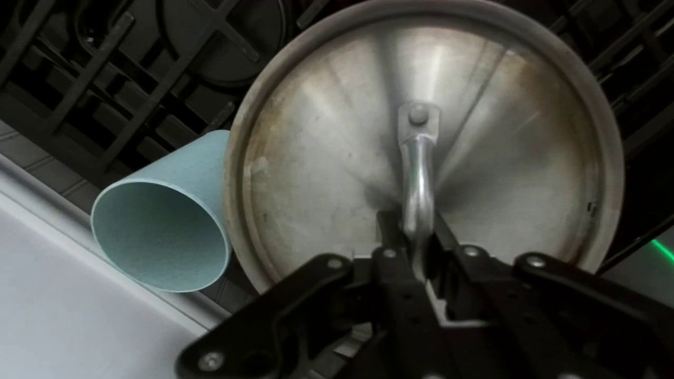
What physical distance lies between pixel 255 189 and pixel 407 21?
0.334ft

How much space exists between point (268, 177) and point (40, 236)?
344 mm

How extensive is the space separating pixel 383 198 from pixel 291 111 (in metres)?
0.06

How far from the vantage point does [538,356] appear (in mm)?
75

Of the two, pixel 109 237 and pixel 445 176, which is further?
pixel 109 237

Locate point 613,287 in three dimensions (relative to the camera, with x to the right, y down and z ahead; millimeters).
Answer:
(76, 27, 108)

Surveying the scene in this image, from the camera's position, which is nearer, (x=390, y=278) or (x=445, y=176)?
(x=390, y=278)

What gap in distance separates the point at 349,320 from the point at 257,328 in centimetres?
3.9

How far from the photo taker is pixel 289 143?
0.592 ft

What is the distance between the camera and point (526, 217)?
0.17m

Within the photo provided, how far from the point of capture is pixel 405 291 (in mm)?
99

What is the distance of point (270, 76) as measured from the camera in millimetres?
174

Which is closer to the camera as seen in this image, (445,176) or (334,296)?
(334,296)

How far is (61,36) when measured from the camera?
344mm

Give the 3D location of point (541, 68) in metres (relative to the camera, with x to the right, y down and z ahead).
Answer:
(0.085, -0.052, 0.163)

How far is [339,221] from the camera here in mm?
180

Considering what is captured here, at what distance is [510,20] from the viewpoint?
156mm

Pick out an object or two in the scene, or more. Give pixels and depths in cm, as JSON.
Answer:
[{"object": "cup", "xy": [157, 237], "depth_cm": 28.9}]
